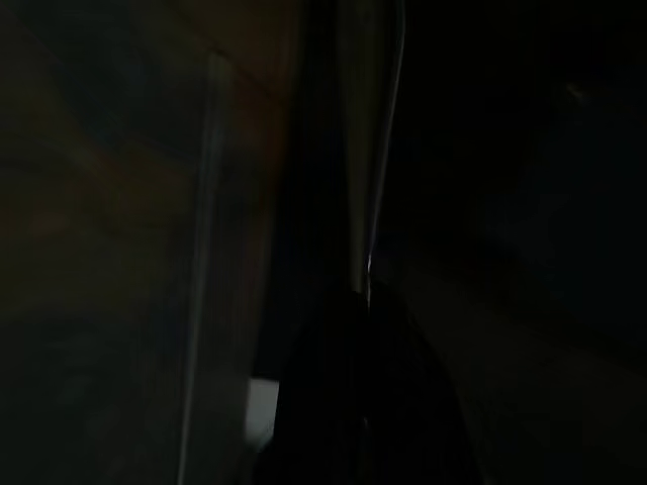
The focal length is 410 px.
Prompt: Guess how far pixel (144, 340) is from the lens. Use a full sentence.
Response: From where the picture was taken, pixel (144, 340) is about 11.5in away.

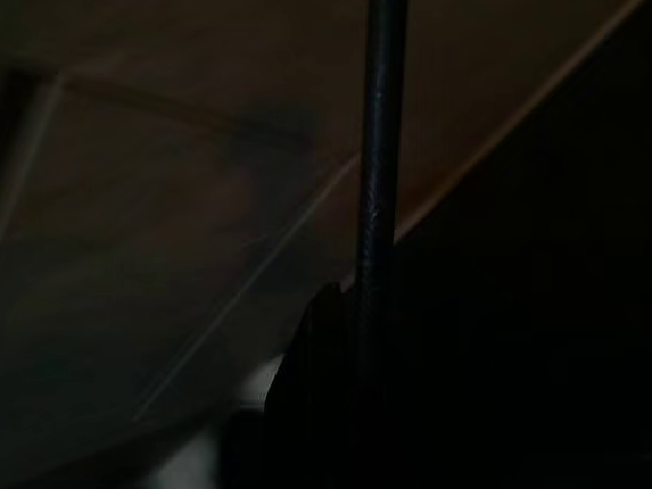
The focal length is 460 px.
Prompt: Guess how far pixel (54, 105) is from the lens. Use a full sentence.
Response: From where the picture was taken, pixel (54, 105) is about 7.5in away.

